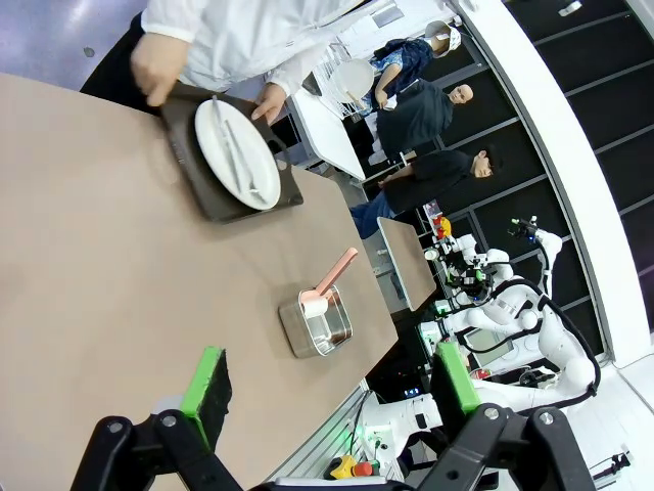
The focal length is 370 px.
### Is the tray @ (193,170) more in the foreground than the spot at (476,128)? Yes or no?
yes

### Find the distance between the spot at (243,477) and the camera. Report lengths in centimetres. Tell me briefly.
The camera is separated from the spot at (243,477) by 42.1 centimetres.

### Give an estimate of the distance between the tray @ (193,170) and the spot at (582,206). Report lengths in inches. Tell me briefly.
The estimated distance from the spot at (582,206) to the tray @ (193,170) is 168.1 inches.

